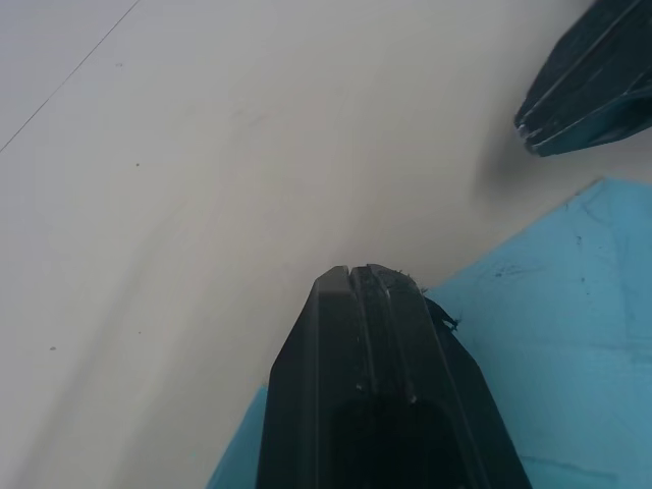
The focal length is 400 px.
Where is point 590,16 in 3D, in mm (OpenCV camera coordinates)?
(58, -50, 87)

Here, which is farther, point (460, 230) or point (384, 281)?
point (460, 230)

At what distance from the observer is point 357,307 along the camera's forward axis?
0.227 feet

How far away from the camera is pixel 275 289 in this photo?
106 millimetres

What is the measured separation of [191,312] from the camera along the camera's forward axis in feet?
0.350

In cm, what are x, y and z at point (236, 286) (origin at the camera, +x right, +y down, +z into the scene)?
(-2.4, 1.2, 10.8)

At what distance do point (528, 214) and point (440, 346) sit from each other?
5.5 cm

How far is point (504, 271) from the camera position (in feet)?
0.305

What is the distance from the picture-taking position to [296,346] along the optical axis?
6.7 centimetres

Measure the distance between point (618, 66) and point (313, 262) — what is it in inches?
3.07

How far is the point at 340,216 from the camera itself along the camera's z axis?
4.44 inches

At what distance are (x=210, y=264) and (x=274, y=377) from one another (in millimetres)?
58

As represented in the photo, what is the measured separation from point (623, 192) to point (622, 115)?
0.081 feet

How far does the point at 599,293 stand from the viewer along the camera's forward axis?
0.085 metres

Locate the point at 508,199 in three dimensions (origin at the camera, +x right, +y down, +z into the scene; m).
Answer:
(0.048, -0.012, 0.104)

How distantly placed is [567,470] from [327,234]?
73 millimetres

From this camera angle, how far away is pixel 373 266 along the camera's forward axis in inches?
3.20

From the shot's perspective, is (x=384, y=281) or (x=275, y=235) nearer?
(x=384, y=281)

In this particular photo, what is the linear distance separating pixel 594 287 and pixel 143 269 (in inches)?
4.59

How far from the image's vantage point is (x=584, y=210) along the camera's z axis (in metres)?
0.096
